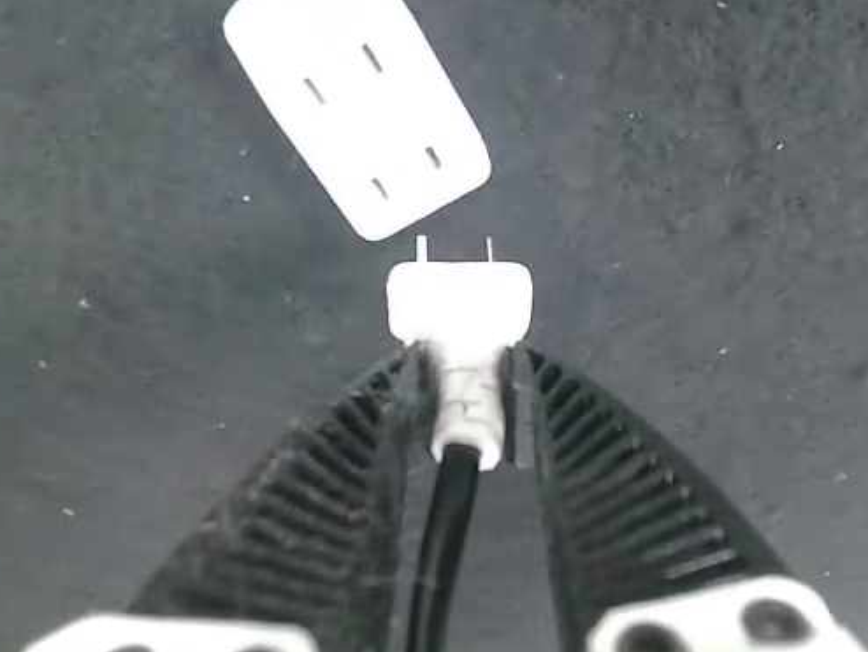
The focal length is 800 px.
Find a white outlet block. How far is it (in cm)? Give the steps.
Pixel: (355, 109)
Edges: (274, 116), (421, 29)
Span in the image = sqrt((421 - 274)**2 + (116 - 29)**2) = 171 px
True span ~ 3.1 cm
Distance = focal length * true span / span in the image = 800 * 3.1 / 171 = 14.5 cm
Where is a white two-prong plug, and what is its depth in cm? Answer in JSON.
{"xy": [461, 299], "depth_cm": 13.8}
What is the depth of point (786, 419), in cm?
23.3
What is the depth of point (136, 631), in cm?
7.4
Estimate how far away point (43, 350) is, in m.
0.173
